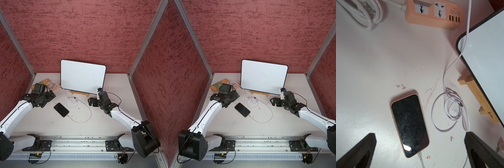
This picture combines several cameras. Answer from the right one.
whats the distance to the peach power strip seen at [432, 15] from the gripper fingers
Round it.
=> Approximately 24 cm.
